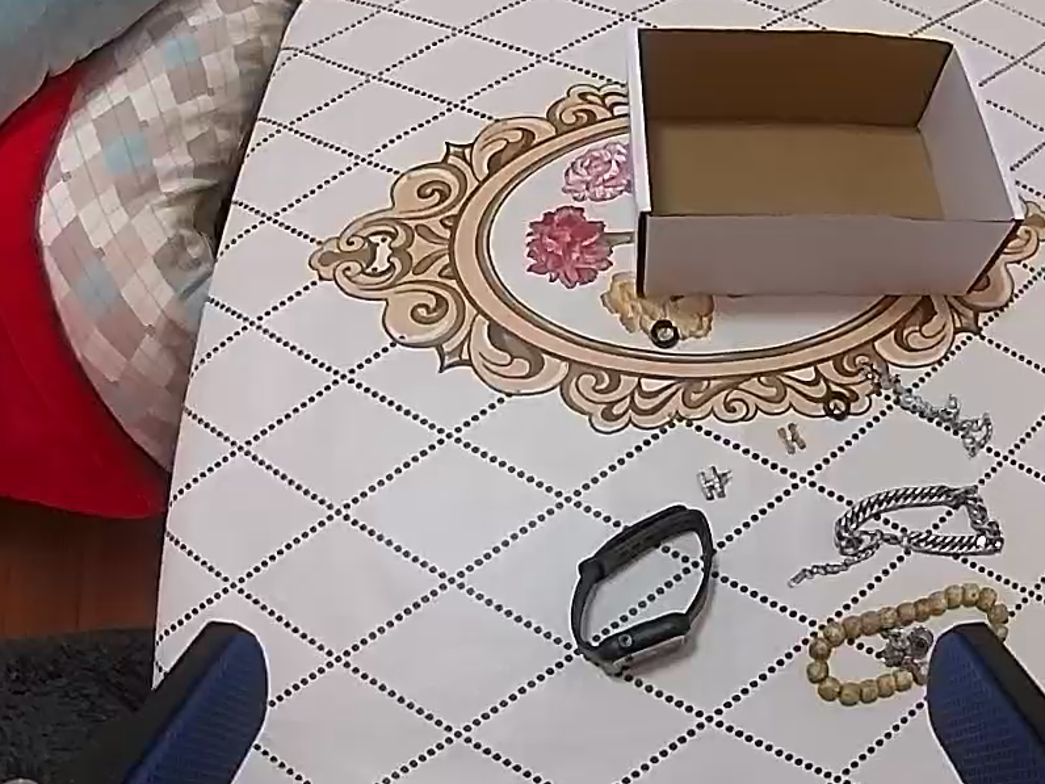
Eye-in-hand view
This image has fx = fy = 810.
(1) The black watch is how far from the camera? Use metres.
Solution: 0.298
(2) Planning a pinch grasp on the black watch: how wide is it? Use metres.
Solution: 0.067
